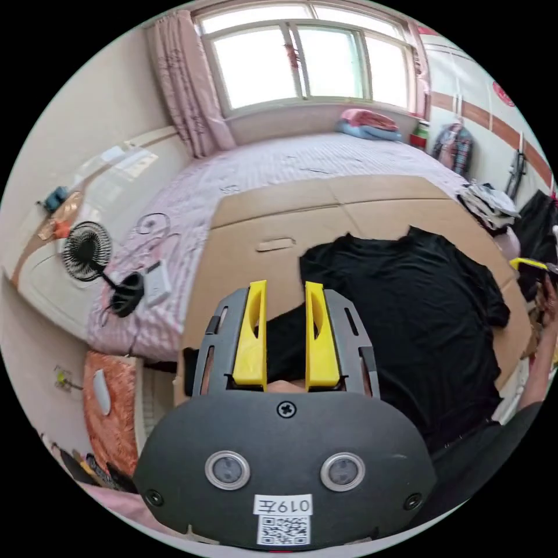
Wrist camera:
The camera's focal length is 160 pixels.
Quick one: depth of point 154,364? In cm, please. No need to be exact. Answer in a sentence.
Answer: The camera is separated from point 154,364 by 48 centimeters.
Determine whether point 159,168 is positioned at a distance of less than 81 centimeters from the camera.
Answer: no
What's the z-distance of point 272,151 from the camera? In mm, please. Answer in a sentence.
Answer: The distance between the lens and point 272,151 is 1156 millimeters.
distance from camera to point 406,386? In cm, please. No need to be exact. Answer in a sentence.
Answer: From where the picture was taken, point 406,386 is about 21 centimeters away.
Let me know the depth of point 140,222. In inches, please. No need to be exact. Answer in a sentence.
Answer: The camera is separated from point 140,222 by 31 inches.
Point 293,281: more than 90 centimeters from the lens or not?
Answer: no
